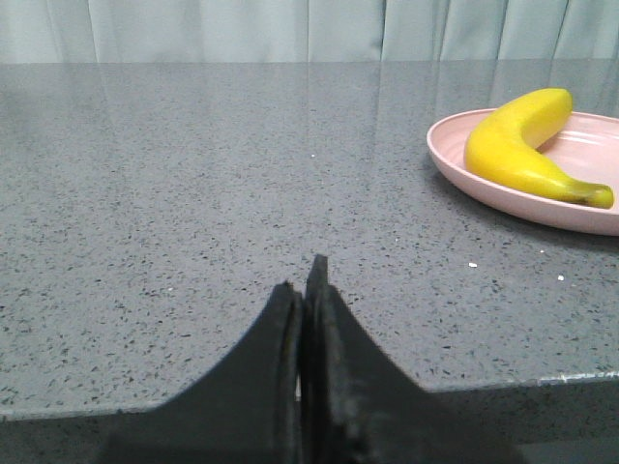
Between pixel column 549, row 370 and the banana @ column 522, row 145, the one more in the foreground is pixel column 549, row 370.
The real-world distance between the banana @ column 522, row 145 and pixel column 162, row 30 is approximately 61.2 centimetres.
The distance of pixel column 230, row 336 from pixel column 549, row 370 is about 13.3 centimetres.
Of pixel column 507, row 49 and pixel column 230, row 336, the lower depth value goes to pixel column 230, row 336.
